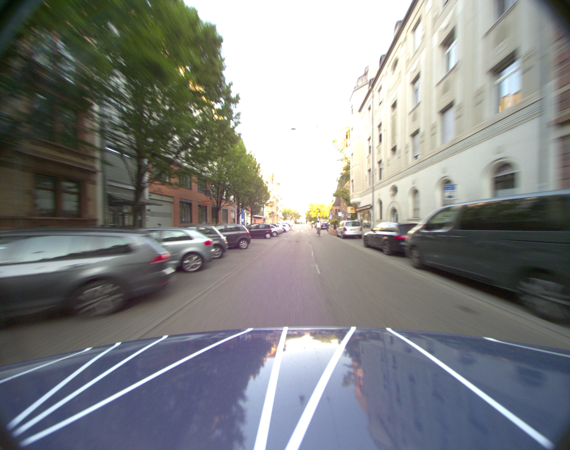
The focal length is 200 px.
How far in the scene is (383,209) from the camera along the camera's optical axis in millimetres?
18788

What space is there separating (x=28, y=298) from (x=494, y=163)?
13234mm

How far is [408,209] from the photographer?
14.2 metres

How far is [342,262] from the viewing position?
8088 millimetres

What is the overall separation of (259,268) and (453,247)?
570cm

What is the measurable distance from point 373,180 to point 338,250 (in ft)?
42.7

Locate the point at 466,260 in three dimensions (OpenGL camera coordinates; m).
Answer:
(3.65, -0.68, -4.04)

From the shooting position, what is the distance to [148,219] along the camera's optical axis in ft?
53.9

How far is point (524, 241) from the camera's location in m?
3.05

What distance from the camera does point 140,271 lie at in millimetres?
3619

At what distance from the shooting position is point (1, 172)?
8263 mm

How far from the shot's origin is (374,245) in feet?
34.5

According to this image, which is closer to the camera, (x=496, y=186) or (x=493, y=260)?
(x=493, y=260)

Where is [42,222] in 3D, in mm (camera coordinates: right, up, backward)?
(-11724, 236, -9640)

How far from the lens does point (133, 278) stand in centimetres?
351

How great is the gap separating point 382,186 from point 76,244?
20.5 metres

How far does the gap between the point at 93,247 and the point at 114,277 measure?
2.04ft

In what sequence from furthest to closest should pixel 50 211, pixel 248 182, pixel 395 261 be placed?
pixel 248 182, pixel 50 211, pixel 395 261

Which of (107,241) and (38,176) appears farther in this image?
(38,176)

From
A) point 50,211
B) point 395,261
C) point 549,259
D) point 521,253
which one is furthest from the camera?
point 50,211

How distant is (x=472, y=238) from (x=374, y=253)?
610 centimetres

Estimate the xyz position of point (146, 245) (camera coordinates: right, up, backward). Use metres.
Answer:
(-2.81, -0.37, -4.02)

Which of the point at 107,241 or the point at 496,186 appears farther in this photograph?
the point at 496,186
